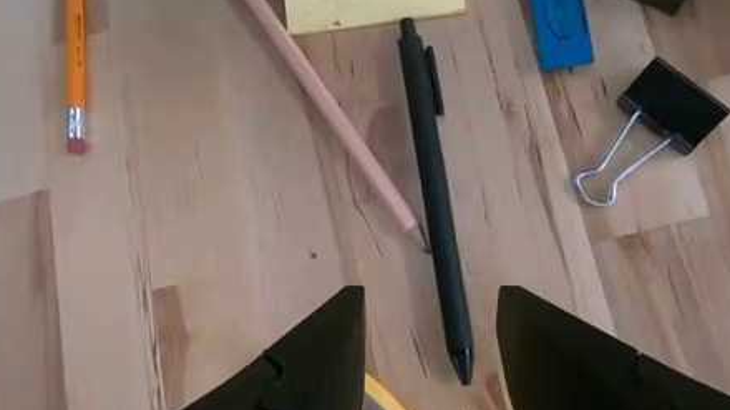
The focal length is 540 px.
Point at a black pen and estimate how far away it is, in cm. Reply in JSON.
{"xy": [417, 55], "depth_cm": 21.6}
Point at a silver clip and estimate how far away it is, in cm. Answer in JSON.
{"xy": [583, 176], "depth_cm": 20.3}
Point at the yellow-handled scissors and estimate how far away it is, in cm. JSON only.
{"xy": [380, 402], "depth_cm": 19.4}
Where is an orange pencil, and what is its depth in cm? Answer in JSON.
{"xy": [77, 65], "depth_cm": 24.6}
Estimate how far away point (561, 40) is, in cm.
20.8
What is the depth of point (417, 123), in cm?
21.2
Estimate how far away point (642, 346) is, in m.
0.189
